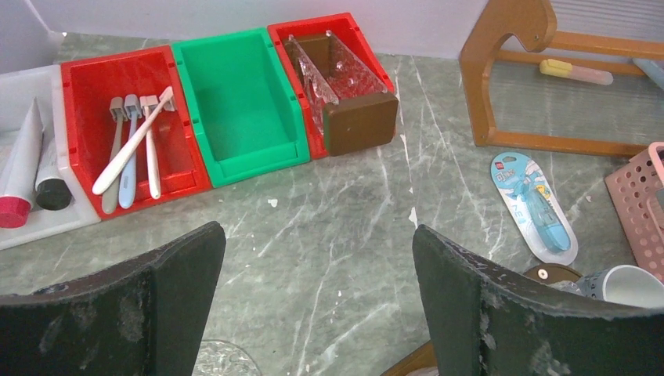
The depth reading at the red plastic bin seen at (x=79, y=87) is 38.3 cm.
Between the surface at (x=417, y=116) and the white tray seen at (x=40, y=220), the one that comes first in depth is the white tray seen at (x=40, y=220).
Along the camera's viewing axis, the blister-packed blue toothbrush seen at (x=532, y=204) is 44.1 cm out.
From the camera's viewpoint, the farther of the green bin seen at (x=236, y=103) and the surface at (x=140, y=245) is the green bin seen at (x=236, y=103).
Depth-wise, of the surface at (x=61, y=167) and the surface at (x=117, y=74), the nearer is the surface at (x=61, y=167).
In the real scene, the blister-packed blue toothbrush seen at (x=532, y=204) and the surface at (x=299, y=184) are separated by 30.7 cm, point to point.
